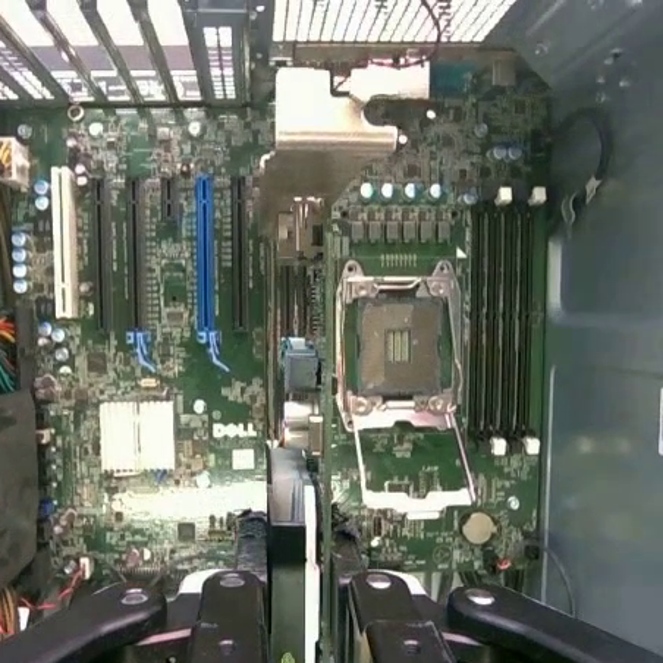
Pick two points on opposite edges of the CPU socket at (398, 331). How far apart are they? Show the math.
True size ≈ 8.7 cm
Opposite edges: (398, 276), (398, 421)
Size in pixels = 421 − 276 = 145 px
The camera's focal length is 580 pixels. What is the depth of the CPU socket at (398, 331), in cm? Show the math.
Depth = focal length × true size / size in pixels = 580 × 8.7 / 145 = 34.8 cm
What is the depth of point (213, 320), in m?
0.344
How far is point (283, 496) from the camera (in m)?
0.142
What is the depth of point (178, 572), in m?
0.358
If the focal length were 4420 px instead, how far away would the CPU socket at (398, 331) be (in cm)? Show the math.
Depth = focal length × true size / size in pixels = 4420 × 8.7 / 145 = 265.2 cm
